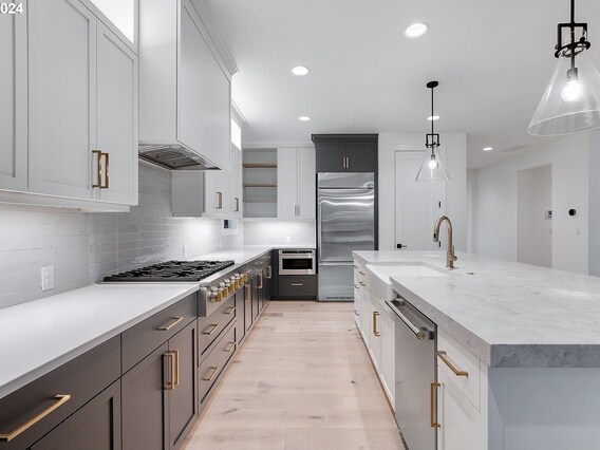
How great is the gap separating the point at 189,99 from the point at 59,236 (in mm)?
1054

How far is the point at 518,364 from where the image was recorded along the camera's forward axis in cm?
75

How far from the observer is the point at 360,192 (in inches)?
185

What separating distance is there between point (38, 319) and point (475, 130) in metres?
5.25

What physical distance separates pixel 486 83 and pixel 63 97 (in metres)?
3.48

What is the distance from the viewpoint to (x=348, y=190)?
4714 millimetres

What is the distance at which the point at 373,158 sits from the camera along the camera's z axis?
15.6ft

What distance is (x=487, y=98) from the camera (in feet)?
11.2

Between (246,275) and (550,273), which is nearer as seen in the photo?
(550,273)

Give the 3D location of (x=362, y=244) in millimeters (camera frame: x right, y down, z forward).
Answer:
(975, 302, 4697)

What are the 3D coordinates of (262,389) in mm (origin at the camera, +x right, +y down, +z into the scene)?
(-277, 1232, 2320)

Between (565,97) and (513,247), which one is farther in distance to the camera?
(513,247)

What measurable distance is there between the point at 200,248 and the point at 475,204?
7.32 metres

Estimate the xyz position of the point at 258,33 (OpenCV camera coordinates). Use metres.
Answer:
(-0.31, -1.43, 2.31)

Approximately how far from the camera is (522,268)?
1974 millimetres

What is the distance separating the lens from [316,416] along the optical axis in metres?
1.98

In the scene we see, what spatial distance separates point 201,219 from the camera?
3.55m

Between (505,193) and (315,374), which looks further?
(505,193)

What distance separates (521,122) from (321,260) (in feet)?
11.2

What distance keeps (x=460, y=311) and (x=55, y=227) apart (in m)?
1.89

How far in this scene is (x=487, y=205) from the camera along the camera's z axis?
7436 millimetres

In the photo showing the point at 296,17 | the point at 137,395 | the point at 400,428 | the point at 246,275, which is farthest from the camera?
the point at 246,275

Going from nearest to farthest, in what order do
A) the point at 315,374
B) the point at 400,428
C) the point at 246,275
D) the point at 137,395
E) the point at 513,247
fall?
the point at 137,395, the point at 400,428, the point at 315,374, the point at 246,275, the point at 513,247
